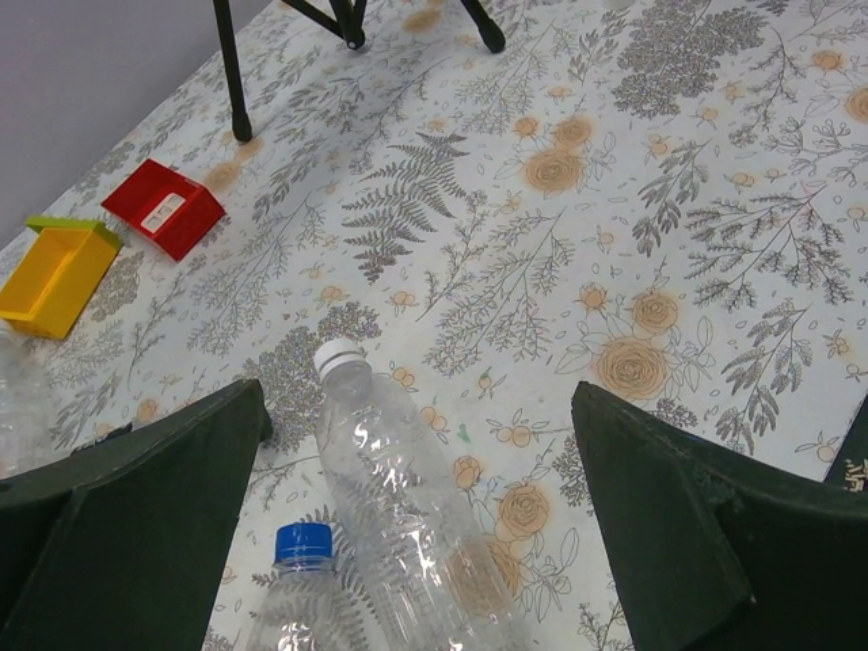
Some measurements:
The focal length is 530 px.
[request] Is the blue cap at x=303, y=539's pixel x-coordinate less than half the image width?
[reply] Yes.
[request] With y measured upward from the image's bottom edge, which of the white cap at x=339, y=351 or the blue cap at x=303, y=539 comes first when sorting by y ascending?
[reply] The blue cap.
